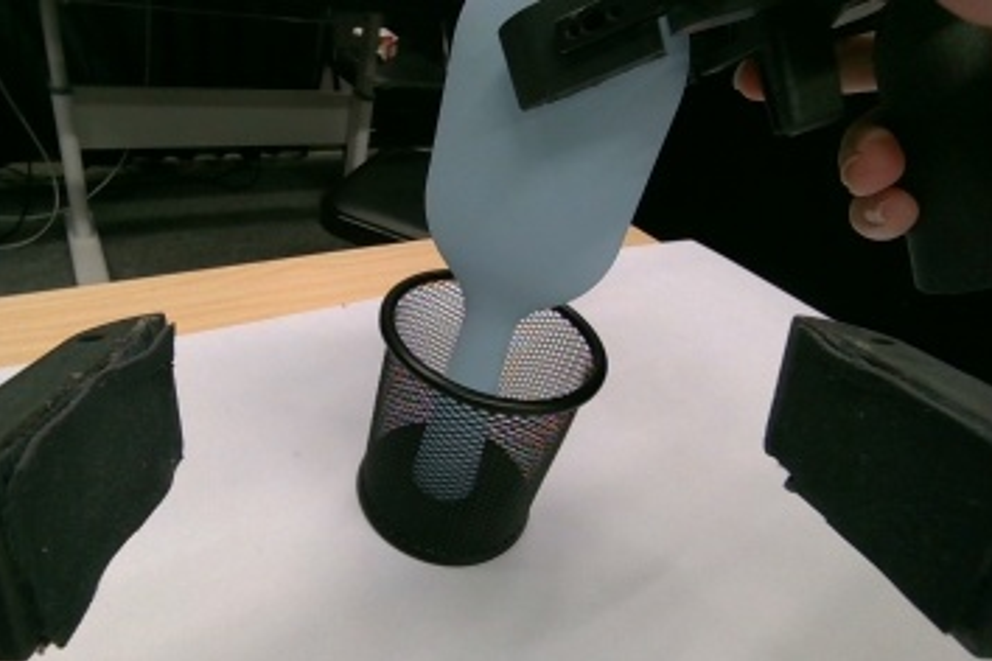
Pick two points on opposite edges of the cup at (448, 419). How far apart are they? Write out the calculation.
True size ≈ 7.2 cm
Edges: (377, 399), (554, 451)
Apparent size = √((554 - 377)² + (451 - 399)²) = 184 px
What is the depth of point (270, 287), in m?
0.449
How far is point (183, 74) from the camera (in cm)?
171.0
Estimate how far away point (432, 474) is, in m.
0.236
